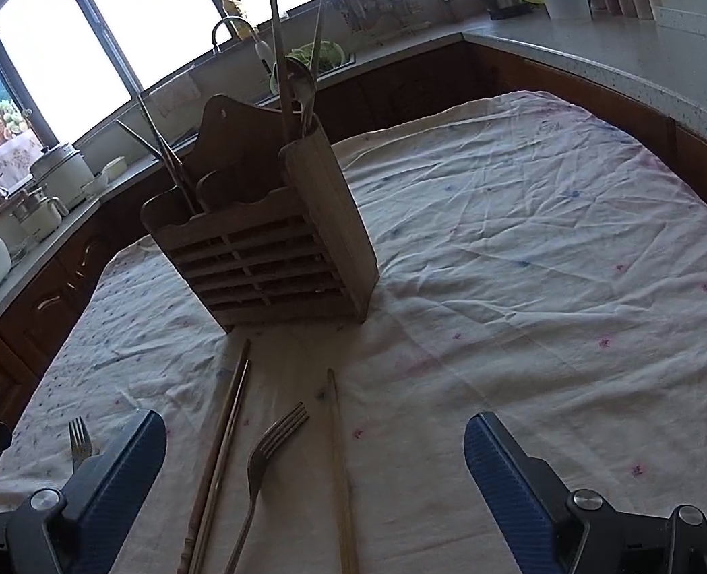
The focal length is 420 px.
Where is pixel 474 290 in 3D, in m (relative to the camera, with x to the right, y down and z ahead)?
(0.086, 0.002, 0.285)

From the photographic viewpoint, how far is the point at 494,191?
0.376 meters

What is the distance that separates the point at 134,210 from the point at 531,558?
5.325 ft

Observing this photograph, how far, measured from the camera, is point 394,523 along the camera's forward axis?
0.585 feet

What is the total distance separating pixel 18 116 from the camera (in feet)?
5.434

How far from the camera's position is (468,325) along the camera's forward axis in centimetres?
26.4

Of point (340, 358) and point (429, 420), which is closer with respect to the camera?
point (429, 420)

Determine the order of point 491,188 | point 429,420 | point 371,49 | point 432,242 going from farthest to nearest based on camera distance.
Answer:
point 371,49, point 491,188, point 432,242, point 429,420

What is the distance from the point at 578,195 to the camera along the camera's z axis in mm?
318

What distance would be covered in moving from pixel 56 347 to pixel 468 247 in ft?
4.071

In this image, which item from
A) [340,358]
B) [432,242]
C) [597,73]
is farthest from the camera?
[597,73]

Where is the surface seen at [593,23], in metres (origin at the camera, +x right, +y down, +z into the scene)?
(0.531, -0.562, 0.647)

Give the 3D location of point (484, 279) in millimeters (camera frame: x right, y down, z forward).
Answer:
(95, -5, 289)

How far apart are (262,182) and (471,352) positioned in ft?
0.651

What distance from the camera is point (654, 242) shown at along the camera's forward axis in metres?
0.241

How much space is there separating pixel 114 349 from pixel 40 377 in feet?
2.745

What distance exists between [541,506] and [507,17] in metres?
1.382

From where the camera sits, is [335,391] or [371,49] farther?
[371,49]

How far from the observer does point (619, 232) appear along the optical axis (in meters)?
0.265

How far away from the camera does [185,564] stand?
0.188 m

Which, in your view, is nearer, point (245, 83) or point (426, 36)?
point (426, 36)

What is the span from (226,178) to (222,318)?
132mm

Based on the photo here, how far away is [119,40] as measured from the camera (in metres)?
1.629
